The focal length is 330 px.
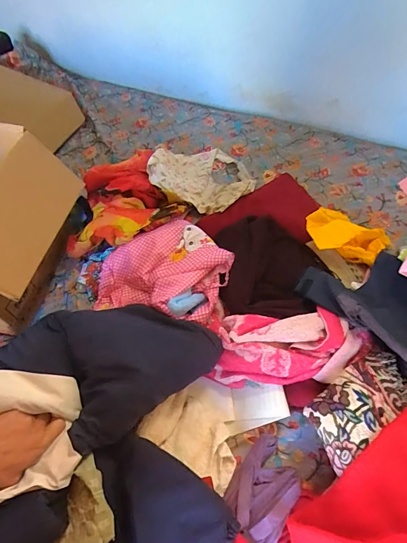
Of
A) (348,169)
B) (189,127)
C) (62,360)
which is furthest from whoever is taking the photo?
(189,127)

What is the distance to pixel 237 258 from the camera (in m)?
0.658

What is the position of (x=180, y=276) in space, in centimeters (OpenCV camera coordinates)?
(-4.4, 1.0, 63.2)

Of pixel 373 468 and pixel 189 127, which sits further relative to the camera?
pixel 189 127

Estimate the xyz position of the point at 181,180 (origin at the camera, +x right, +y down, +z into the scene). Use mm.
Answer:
(-55, -229, 842)

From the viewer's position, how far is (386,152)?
951 mm

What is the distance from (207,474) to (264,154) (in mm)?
792

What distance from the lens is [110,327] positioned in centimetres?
55.4

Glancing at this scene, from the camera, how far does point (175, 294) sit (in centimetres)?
60.2

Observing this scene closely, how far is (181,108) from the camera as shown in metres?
1.114

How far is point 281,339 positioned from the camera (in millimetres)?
555

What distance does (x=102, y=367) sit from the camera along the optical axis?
50.3cm

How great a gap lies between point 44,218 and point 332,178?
0.709 metres

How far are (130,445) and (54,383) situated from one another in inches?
5.77

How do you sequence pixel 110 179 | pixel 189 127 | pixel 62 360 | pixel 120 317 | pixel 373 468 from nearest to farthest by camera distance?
pixel 373 468, pixel 62 360, pixel 120 317, pixel 110 179, pixel 189 127

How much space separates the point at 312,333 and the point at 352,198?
0.453m

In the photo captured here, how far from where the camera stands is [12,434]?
457 mm

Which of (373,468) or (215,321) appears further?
(215,321)

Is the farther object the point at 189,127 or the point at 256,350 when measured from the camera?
the point at 189,127

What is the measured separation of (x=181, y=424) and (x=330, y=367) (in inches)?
10.57

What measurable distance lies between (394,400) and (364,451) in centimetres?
9.6

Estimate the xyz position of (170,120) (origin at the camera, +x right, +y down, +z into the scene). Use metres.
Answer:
(-0.103, -0.481, 1.062)

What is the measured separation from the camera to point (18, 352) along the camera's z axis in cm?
52.1
